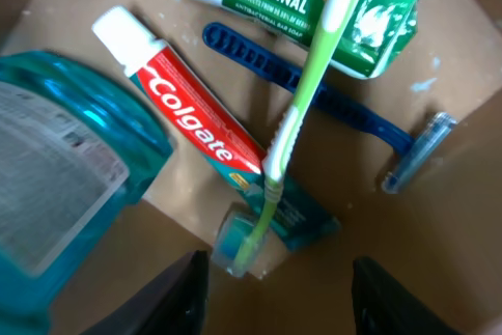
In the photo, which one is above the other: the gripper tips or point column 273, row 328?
the gripper tips
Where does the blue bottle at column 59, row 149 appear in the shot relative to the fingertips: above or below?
above
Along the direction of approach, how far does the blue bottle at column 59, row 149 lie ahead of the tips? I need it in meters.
0.029
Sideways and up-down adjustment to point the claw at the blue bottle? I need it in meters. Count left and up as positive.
(+0.072, +0.023)
